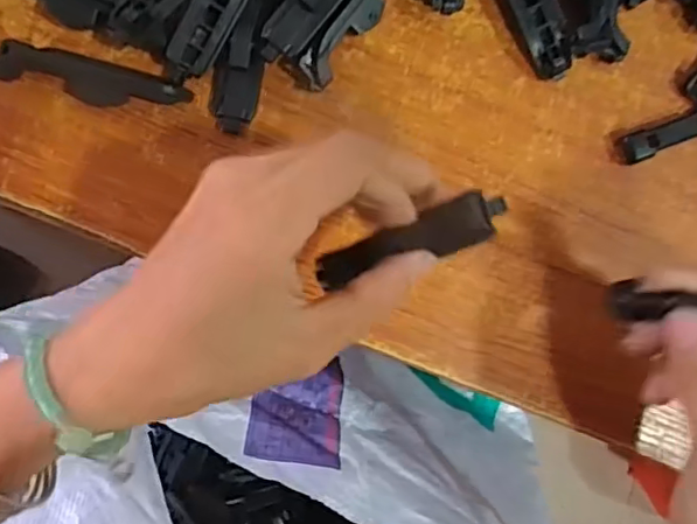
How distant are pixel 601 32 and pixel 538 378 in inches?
6.06

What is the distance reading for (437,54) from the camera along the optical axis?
0.976 ft

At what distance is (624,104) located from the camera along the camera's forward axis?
30.2 centimetres

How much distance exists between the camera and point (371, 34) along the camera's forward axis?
0.969ft

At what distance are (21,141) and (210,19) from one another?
0.093m

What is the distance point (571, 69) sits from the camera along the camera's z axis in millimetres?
302

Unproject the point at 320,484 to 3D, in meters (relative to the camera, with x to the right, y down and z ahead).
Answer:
(-0.014, 0.115, 0.346)

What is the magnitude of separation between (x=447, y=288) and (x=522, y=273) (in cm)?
3.5

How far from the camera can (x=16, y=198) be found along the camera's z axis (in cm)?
28.0

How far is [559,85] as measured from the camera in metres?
0.300

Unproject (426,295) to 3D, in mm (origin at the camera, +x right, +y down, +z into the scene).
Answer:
(35, 15, 292)

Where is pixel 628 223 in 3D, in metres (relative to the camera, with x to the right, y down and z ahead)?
(0.130, -0.018, 0.299)

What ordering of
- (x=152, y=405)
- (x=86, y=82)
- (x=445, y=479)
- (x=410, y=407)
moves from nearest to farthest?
(x=152, y=405), (x=86, y=82), (x=445, y=479), (x=410, y=407)

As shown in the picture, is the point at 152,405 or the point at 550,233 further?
the point at 550,233

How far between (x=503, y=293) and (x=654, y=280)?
0.248 feet

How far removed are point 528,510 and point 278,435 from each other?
0.629 feet

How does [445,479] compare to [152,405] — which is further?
[445,479]

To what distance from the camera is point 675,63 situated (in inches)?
12.06

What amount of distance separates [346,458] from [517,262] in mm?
147

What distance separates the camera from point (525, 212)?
29.7cm

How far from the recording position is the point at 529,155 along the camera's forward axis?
0.298 m

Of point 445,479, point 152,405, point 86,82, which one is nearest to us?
point 152,405
